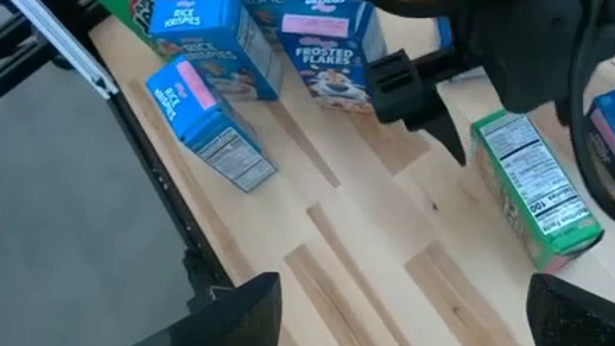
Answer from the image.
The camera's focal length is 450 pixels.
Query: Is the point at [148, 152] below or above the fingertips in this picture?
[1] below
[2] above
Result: 2
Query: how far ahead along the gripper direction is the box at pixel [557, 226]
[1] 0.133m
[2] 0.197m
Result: 2
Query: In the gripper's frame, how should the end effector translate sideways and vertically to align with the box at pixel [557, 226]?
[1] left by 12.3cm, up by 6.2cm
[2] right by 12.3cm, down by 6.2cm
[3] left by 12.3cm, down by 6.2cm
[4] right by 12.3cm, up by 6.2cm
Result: 2
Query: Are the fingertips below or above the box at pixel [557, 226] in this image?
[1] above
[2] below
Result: 2
